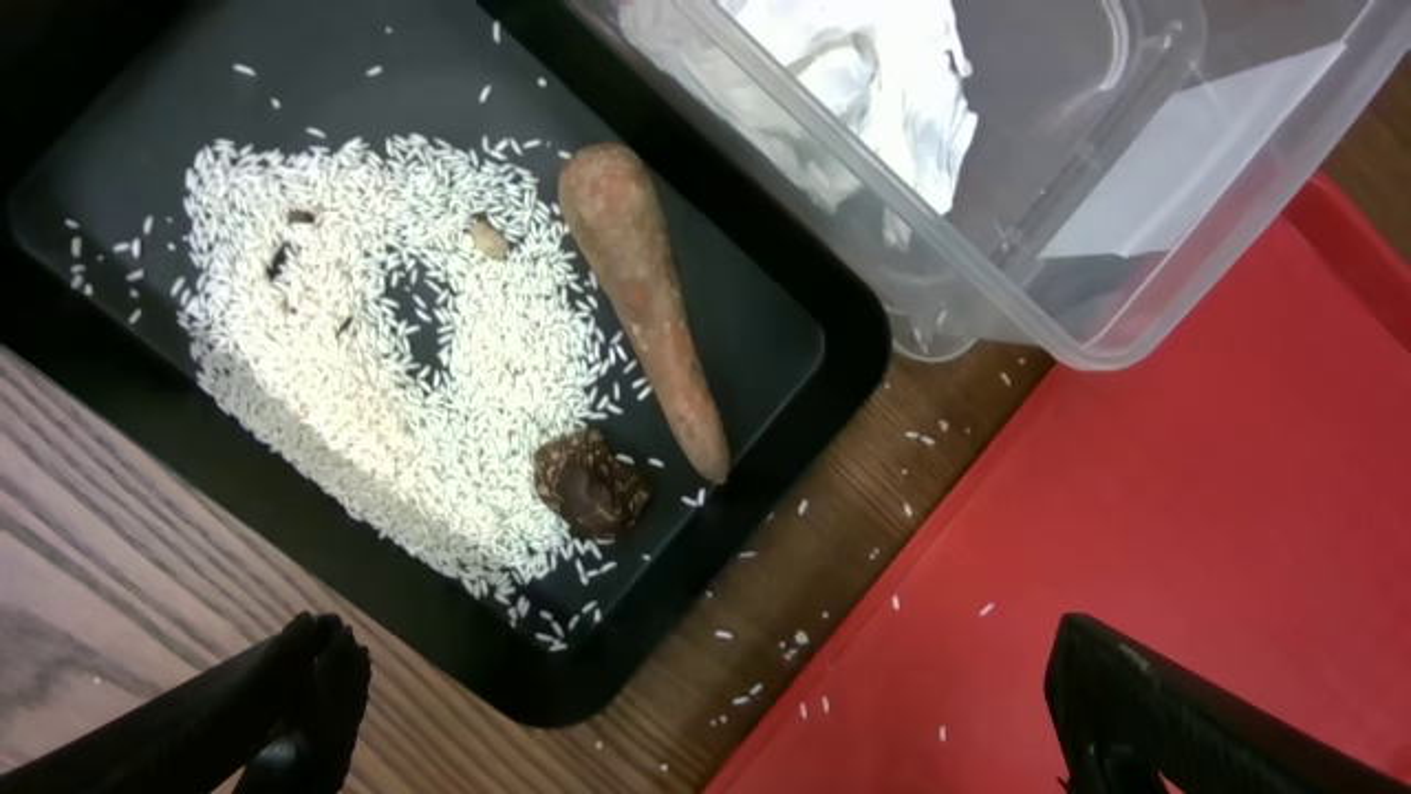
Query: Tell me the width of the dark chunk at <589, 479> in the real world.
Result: Roughly 2.9cm
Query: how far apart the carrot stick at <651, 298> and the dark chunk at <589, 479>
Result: Roughly 6.5cm
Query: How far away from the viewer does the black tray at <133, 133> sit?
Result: Roughly 23.9cm
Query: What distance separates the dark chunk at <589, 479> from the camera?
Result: Roughly 24.6cm
